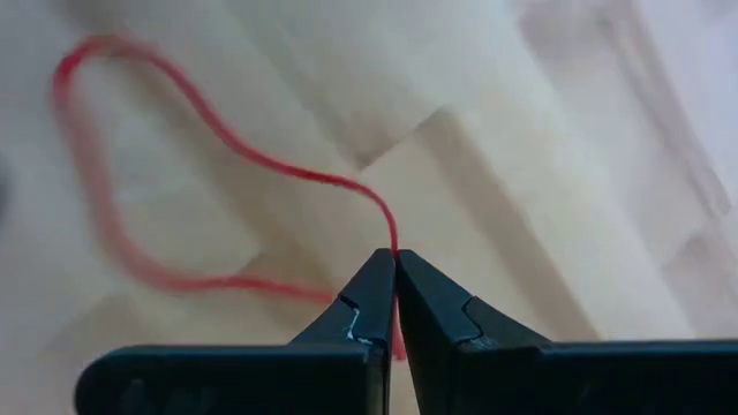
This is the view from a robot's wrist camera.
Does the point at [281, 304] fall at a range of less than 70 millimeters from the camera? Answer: no
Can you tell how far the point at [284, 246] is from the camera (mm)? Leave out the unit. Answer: 134
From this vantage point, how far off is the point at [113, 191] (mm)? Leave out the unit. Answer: 119
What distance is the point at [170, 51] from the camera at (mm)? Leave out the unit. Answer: 121
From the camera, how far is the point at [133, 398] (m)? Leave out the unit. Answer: 0.034
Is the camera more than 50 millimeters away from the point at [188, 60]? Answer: yes
